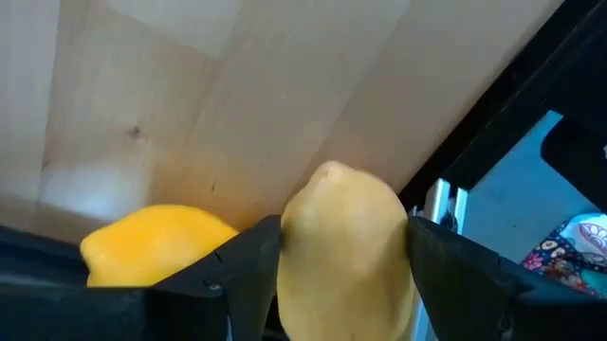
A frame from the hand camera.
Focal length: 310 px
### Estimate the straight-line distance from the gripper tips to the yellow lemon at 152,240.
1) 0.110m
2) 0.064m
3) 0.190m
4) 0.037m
2) 0.064m

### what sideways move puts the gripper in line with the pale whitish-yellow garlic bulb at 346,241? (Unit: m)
0.003m to the right

